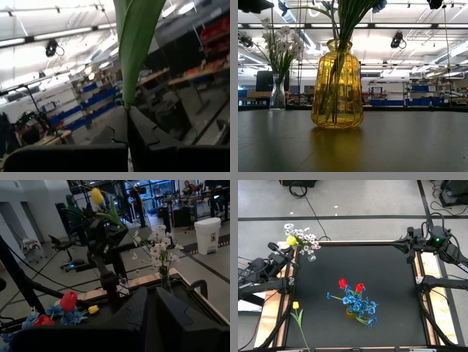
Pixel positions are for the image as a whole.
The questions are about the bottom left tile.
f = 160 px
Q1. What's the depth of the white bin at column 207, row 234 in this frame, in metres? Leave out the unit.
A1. 2.772

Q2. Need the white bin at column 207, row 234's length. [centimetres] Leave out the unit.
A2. 62.8

